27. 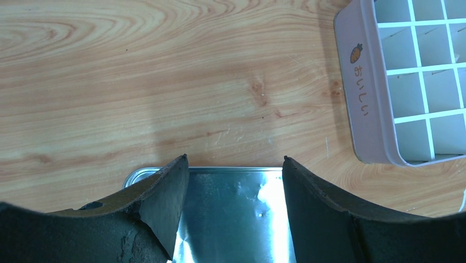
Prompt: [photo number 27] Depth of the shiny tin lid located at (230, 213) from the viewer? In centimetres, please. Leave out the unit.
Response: 23.3

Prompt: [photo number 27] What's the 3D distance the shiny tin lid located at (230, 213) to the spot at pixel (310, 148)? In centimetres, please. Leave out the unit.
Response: 10.8

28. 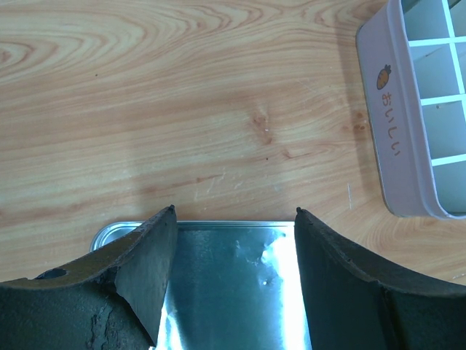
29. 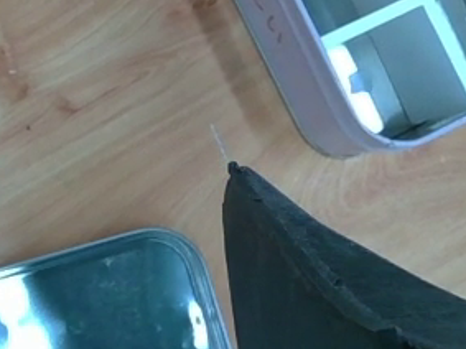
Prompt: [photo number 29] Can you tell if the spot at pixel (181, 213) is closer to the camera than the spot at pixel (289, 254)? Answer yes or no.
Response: No

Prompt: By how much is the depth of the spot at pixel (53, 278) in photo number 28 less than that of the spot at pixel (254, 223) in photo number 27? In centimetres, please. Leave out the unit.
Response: 16.8

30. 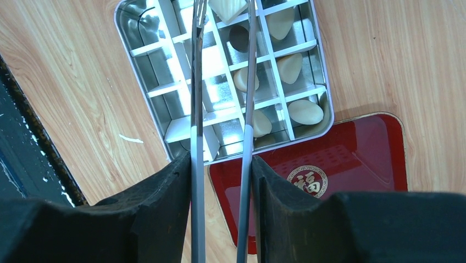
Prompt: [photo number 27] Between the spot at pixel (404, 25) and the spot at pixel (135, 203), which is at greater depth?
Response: spot at pixel (404, 25)

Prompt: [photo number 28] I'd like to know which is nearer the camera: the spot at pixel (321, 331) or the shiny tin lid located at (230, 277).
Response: spot at pixel (321, 331)

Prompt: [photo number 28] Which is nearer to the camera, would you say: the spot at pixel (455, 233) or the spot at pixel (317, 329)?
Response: spot at pixel (317, 329)

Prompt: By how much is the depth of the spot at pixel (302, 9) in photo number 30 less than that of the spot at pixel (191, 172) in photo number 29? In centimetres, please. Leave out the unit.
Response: 4.3

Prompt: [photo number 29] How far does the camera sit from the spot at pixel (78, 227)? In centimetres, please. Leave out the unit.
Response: 28.3

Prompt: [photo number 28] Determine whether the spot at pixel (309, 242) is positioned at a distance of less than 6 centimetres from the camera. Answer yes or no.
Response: No

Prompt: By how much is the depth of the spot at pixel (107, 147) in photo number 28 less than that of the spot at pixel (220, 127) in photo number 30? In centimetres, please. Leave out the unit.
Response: 5.9

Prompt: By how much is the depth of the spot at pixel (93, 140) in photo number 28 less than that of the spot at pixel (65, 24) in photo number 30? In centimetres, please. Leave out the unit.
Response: 4.2

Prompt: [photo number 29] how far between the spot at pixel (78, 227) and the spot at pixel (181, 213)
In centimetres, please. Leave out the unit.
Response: 4.2

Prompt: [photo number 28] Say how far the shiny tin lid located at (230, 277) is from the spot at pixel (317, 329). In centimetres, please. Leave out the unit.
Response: 14.5

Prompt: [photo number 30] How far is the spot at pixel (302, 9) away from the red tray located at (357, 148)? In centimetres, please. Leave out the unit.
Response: 18.1

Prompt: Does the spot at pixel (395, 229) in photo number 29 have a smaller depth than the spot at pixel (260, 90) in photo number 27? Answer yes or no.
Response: No

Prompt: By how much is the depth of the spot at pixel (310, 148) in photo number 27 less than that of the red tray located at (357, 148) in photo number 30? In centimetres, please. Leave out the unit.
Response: 4.4

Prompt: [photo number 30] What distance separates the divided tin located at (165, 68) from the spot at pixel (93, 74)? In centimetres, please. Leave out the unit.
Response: 9.6

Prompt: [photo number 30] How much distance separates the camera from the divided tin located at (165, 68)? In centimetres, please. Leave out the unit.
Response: 28.4

